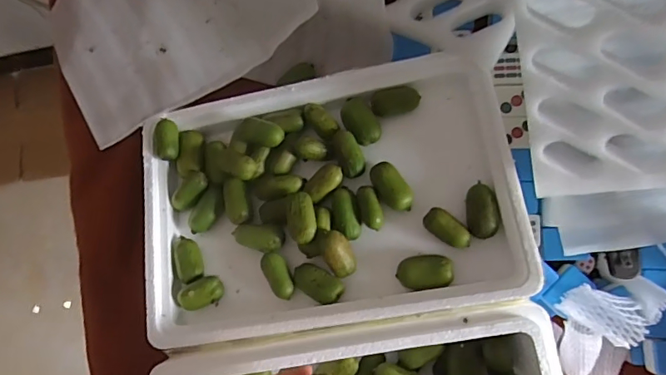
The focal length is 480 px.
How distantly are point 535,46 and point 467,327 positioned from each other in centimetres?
22.0

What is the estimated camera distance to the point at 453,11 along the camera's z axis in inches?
16.97

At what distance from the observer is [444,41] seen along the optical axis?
441mm

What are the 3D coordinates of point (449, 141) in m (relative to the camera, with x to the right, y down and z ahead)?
(0.110, -0.043, 0.457)

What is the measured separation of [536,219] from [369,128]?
180 mm

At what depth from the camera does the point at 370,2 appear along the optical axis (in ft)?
1.433

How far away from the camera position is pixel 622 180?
38.6cm

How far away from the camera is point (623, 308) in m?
0.409

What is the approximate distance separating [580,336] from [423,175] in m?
0.202

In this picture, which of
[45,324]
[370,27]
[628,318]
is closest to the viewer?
[628,318]

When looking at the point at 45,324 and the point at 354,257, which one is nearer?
the point at 354,257

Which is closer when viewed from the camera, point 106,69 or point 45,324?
point 106,69

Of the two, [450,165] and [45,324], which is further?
[45,324]

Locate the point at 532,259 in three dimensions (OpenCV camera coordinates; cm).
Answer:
(16.2, 5.8, 38.8)

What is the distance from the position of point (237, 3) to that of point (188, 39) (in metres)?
0.064

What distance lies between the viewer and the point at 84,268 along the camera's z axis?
1.727 feet

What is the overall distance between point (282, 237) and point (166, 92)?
0.197m

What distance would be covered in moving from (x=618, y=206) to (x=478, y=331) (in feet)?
0.541

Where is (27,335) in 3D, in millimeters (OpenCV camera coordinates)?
(-690, 335, 1080)

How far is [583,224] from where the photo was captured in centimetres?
41.5

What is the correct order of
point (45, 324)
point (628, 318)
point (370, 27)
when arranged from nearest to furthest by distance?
point (628, 318)
point (370, 27)
point (45, 324)

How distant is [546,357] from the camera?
37.9 centimetres

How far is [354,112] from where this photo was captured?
1.504ft
